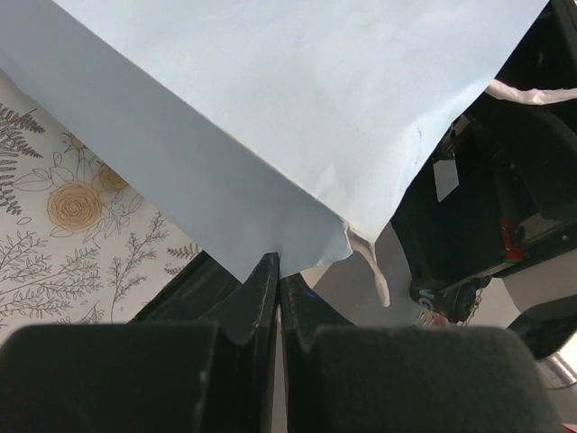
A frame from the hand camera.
Could you estimate how far point x=291, y=127 is from the camera, in inches? A rough figure will do. Return JSON.
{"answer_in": 5}

what is distance between point x=358, y=103 and point x=444, y=206
(in inches) A rough figure will do. Return JSON.
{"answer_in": 4}

i need the depth for point x=444, y=206
(in inches) A rough figure will do. Return JSON.
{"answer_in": 8}

